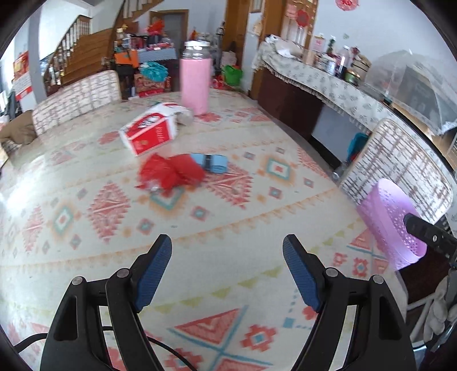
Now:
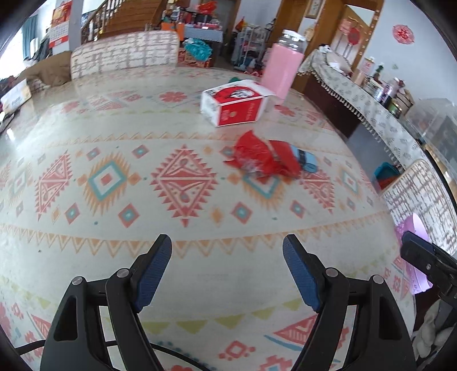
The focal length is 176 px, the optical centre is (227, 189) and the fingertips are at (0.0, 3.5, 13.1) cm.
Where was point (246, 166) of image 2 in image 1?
[148, 186]
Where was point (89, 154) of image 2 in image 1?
[52, 203]
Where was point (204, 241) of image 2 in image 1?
[119, 252]
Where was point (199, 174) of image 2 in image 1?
[117, 202]
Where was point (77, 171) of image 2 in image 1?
[46, 218]
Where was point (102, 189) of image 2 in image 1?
[61, 227]
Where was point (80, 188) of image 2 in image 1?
[48, 229]
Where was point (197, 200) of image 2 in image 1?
[114, 223]
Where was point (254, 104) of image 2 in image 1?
[162, 127]
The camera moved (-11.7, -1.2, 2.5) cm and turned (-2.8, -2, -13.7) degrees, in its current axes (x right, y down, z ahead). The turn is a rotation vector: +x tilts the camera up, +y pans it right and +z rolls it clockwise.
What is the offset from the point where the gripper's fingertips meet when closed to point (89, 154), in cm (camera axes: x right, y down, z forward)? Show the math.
Same point in image 1: (52, 203)
Lens distortion: too large to triangulate
Depth by eye ≈ 18.0 cm
Right of the camera ≈ -18.7 cm
Down from the camera ≈ -4.8 cm
From the fingertips = (right, down, depth) - fingertips = (-18.7, -4.8, 18.0) - (0.0, 3.5, 13.1) = (-18.7, -8.3, 4.9) cm
Would the fingertips close on that exact spot? no
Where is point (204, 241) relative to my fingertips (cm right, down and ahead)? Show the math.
Same point in image 1: (119, 252)
Lens distortion: too large to triangulate
Depth by eye ≈ 15.4 cm
Right of the camera ≈ -2.1 cm
Down from the camera ≈ 4.7 cm
From the fingertips = (right, down, depth) - fingertips = (-2.1, 4.7, 15.4) - (0.0, 3.5, 13.1) = (-2.1, 1.2, 2.3) cm
Would the fingertips close on that exact spot? no
